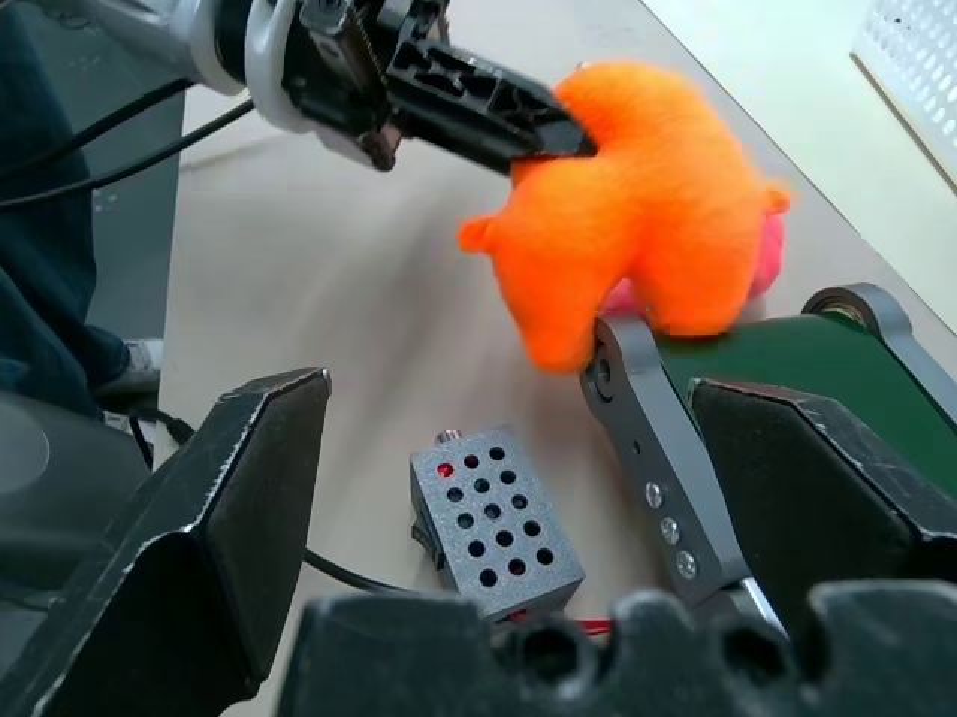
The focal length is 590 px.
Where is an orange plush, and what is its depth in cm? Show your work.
Pixel: (666, 212)
Endpoints: (513, 316), (730, 133)
Span in pixels = √((730 − 513)² + (316 − 133)²) = 284 px
Physical span ≈ 8.9 cm
Distance from the camera = focal length × physical span / span in pixels = 590 × 8.9 / 284 = 18.5 cm
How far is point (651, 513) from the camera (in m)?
0.186
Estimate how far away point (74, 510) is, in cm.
31.3
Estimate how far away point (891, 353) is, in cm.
20.5
